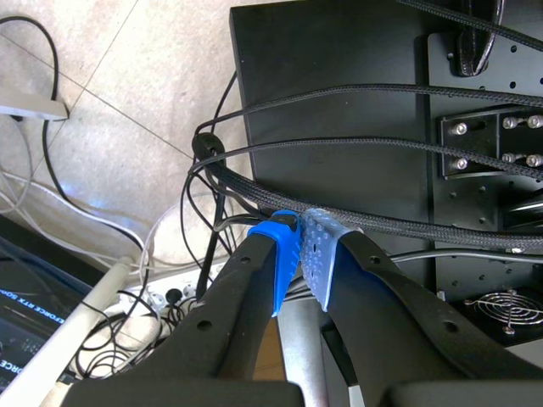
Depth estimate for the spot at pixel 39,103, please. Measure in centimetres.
66.4 centimetres
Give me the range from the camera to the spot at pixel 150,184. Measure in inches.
30.7 inches
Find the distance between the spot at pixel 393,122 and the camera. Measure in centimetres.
29.2 centimetres
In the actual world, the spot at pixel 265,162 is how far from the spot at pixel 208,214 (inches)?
22.0 inches
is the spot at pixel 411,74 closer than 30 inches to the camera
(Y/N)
Y
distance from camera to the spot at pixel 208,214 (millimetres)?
818 millimetres
